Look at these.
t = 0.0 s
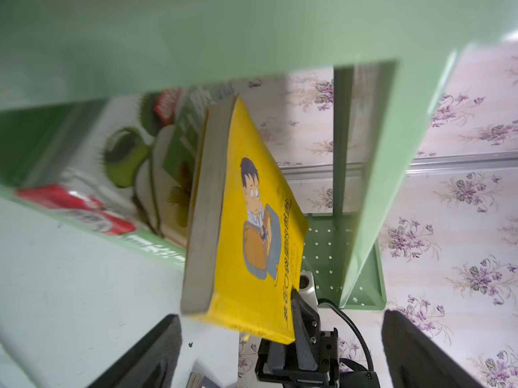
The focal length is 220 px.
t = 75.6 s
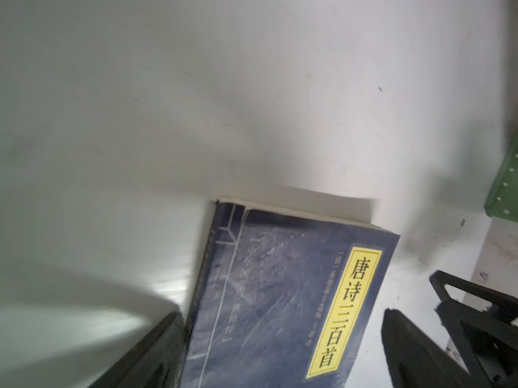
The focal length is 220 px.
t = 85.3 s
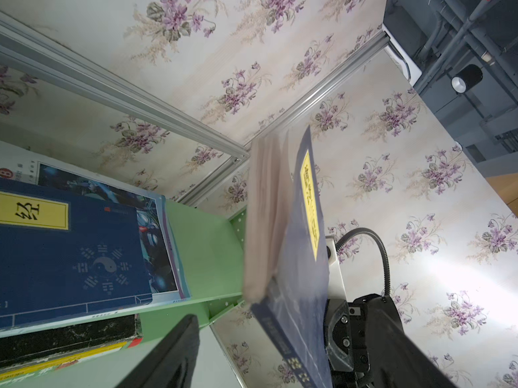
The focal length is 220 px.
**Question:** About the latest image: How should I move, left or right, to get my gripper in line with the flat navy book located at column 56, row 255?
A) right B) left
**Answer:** B

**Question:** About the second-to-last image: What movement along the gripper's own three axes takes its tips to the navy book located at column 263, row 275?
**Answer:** left by 9 millimetres / up by 8 millimetres / forward by 18 millimetres

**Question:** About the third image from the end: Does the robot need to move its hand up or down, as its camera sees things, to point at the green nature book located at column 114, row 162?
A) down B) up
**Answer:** B

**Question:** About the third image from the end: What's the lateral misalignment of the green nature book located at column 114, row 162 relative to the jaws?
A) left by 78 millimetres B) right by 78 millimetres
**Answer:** A

